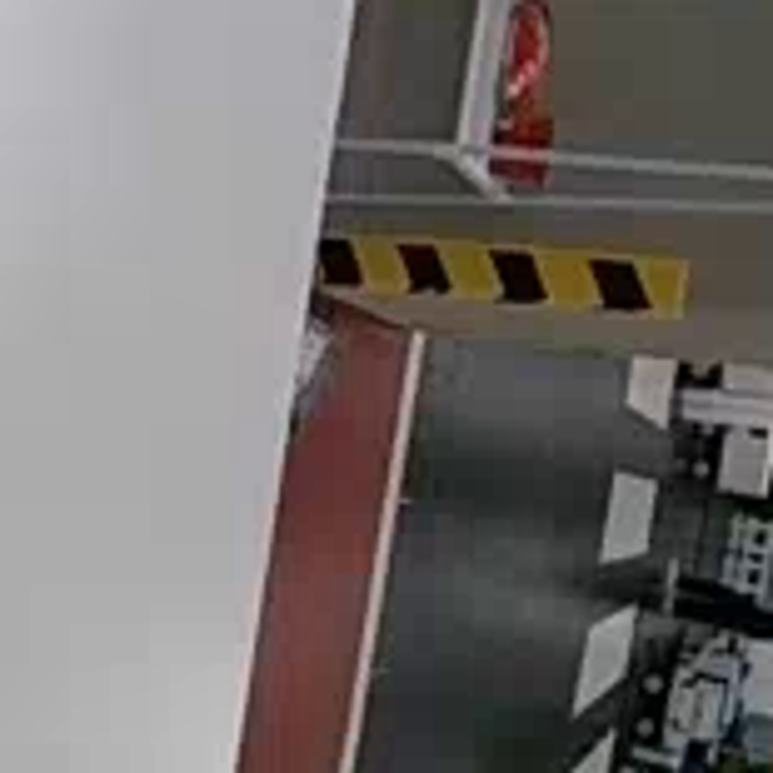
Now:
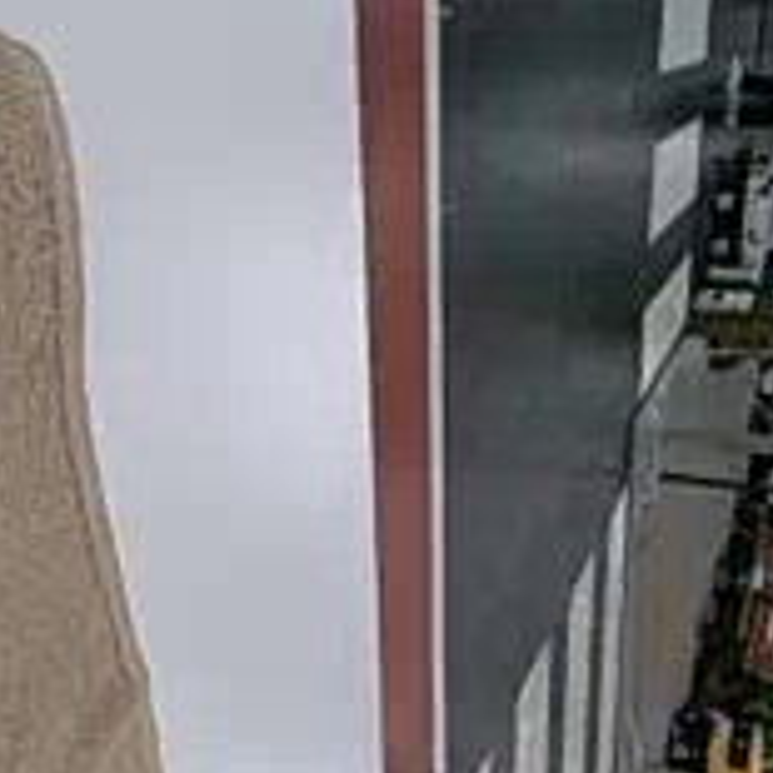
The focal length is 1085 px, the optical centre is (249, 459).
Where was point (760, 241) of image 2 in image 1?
[683, 730]
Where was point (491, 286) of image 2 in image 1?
[409, 745]
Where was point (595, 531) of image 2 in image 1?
out of view
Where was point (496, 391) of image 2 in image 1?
out of view
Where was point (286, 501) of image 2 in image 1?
out of view
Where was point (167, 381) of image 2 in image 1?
out of view
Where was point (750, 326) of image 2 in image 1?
out of view
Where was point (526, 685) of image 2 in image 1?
out of view
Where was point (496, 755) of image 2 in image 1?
out of view
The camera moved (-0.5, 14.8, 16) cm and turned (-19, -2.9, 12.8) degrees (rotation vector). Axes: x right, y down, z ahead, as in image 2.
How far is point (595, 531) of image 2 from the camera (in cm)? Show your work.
Same point in image 1: out of view, so can't triangulate
Depth ≈ 563.6 cm
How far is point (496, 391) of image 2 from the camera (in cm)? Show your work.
Same point in image 1: out of view, so can't triangulate
Depth ≈ 377.8 cm
